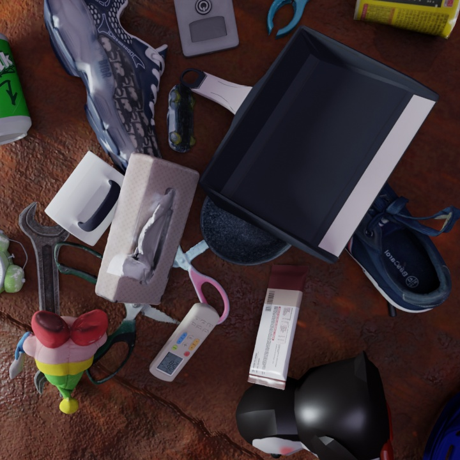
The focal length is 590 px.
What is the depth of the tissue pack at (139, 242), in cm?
71.3
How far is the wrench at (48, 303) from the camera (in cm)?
80.6
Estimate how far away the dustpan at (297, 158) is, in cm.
70.5
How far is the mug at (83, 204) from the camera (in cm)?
74.7
